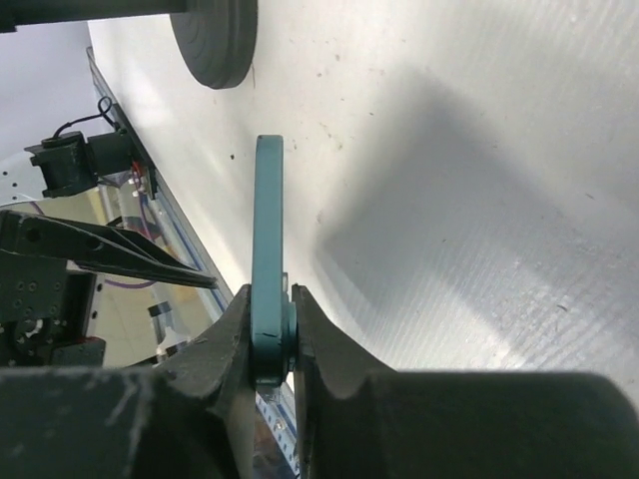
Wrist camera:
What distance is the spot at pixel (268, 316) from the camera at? Close to 4.2 inches.
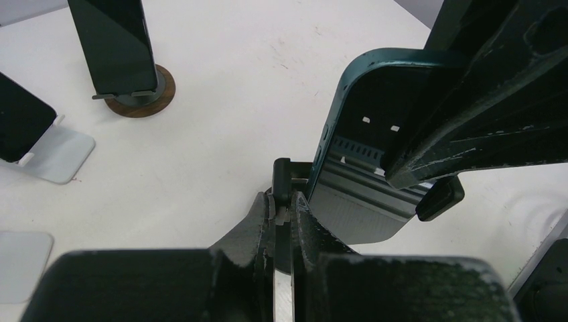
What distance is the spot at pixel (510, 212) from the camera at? Close to 15.2 inches.
